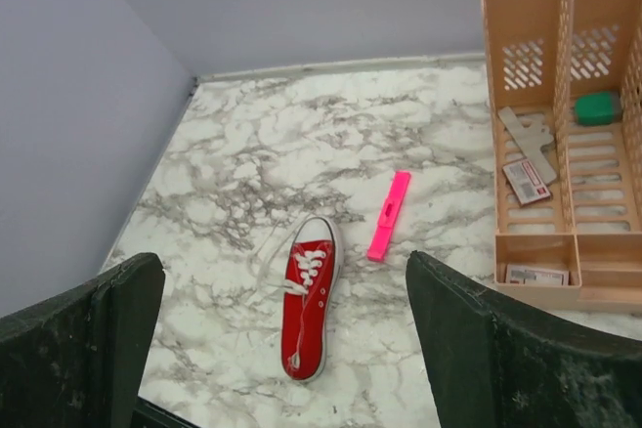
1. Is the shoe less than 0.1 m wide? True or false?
True
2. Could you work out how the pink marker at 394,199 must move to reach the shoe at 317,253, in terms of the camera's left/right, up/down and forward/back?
0.124 m left, 0.083 m down, 0.024 m back
